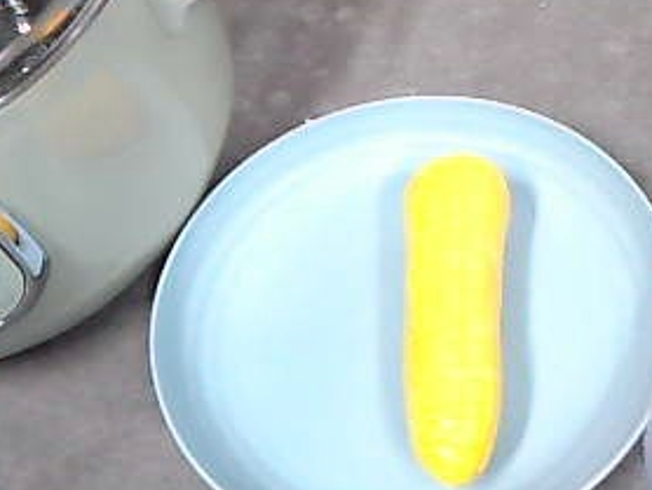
Give your best guess for how wide the corn @ (x=456, y=202) is.
Options: 12.7cm | 3.4cm | 8.2cm | 5.2cm
3.4cm

